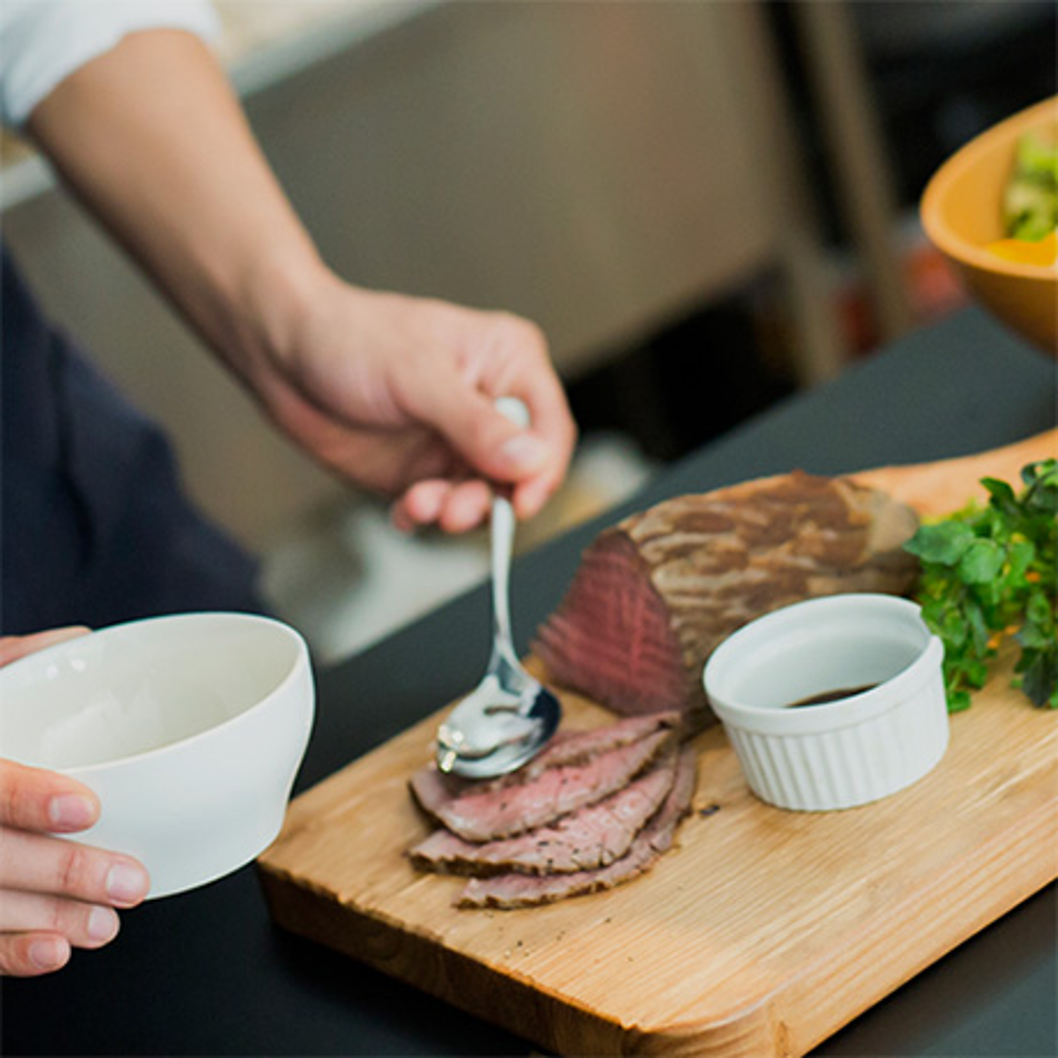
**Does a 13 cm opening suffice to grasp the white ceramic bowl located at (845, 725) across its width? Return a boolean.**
True

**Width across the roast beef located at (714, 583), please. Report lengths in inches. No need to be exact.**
Close to 3 in.

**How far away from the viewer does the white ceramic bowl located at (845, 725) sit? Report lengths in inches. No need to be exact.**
Roughly 34 in from the viewpoint.

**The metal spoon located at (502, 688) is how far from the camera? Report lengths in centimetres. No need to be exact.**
About 97 cm.

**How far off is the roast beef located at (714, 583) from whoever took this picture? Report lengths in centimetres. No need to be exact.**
Roughly 96 cm from the viewpoint.

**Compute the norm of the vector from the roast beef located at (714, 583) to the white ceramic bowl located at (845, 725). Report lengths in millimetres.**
Just about 118 mm.

